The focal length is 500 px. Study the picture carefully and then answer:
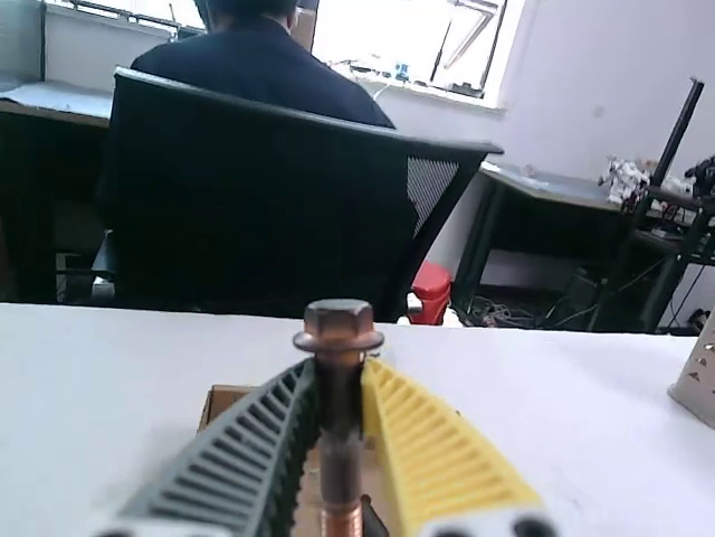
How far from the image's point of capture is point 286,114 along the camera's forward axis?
525 mm

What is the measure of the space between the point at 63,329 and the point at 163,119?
0.238m

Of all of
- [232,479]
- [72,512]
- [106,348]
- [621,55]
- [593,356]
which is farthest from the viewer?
[621,55]

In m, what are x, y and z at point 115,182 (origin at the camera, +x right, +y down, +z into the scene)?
(-0.271, -0.097, 0.566)

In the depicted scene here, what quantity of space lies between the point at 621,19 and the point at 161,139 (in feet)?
6.263

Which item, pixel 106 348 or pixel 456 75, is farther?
pixel 456 75

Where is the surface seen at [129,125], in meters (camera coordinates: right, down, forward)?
(-0.237, -0.149, 0.525)

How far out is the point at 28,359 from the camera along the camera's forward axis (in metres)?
0.351

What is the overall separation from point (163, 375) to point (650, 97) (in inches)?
84.10

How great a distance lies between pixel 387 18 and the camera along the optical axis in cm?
184.4

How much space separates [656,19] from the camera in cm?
184.0

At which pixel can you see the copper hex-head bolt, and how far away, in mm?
(337, 324), 114 mm

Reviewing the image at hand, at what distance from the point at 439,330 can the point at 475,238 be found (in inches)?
53.64

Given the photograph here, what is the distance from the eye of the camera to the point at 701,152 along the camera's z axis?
6.516 feet

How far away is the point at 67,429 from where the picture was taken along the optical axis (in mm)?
296

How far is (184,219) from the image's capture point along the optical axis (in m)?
0.583

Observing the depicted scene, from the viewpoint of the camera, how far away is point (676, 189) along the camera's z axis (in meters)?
1.500

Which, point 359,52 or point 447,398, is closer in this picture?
point 447,398
